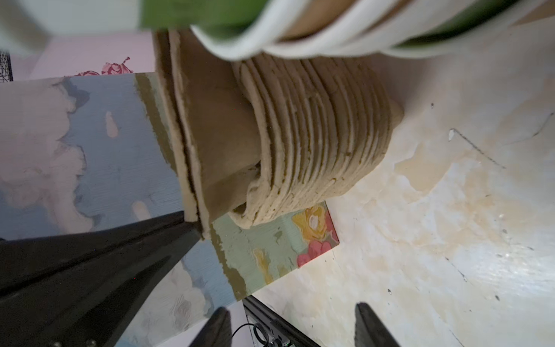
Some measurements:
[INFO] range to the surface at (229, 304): 21.4cm.
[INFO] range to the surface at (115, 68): 66.5cm.
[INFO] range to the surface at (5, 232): 17.5cm.
